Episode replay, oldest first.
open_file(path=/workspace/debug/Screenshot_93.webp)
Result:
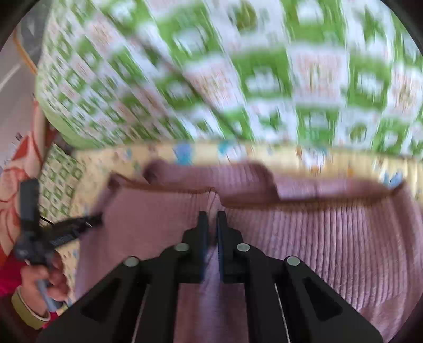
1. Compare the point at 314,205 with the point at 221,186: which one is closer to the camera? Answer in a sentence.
The closer one is the point at 314,205.
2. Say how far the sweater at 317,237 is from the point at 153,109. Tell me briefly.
Just about 21.6 cm.
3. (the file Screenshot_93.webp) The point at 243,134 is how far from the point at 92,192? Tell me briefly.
About 36.8 cm apart.
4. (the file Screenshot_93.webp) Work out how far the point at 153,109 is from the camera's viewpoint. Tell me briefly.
18.3 cm.
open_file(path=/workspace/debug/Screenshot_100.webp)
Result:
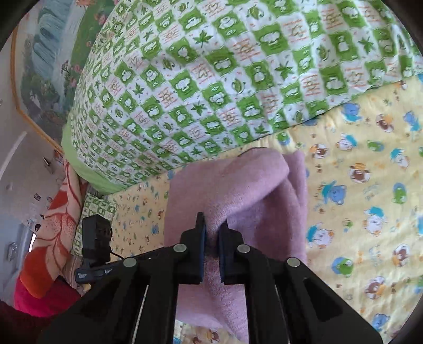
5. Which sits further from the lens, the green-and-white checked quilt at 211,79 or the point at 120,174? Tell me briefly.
Probably the point at 120,174.
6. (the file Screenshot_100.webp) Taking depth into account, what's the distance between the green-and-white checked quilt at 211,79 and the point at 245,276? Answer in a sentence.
It comes to 25.8 cm.
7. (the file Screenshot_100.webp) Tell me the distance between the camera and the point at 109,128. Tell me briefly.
Depth: 33.8 cm.
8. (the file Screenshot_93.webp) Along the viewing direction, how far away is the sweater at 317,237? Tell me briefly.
Close to 9.2 cm.
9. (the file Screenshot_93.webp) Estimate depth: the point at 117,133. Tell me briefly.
Roughly 28.2 cm from the viewpoint.
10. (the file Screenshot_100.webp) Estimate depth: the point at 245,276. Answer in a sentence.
The camera is 6.3 cm from the point at 245,276.
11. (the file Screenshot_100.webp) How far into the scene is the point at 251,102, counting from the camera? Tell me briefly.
Maybe 24.1 cm.
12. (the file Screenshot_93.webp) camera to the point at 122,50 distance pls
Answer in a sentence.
I'd say 10.4 cm.
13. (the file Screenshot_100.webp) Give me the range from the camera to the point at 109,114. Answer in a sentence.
It's about 29.8 cm away.
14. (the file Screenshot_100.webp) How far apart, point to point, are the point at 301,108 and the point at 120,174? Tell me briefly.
57.9 cm
